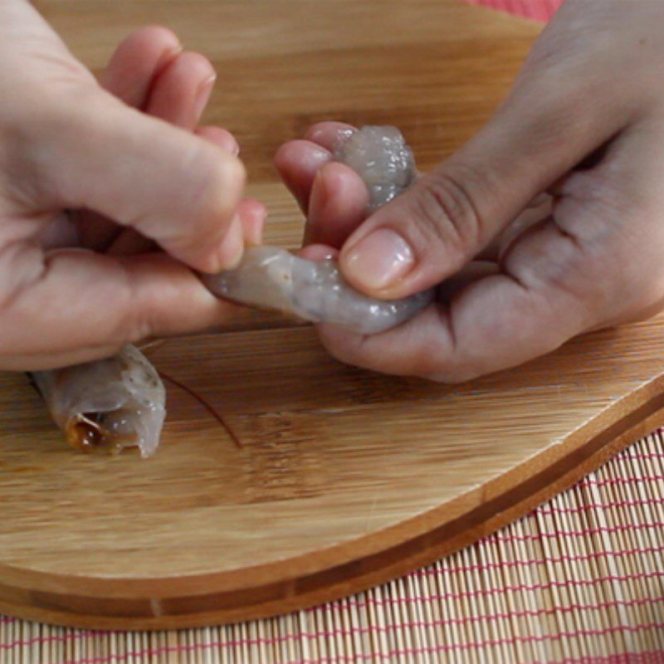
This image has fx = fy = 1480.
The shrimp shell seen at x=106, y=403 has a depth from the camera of 0.354 m.
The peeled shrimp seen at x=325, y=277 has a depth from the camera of 0.349 m.
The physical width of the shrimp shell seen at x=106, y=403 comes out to 0.026 m.
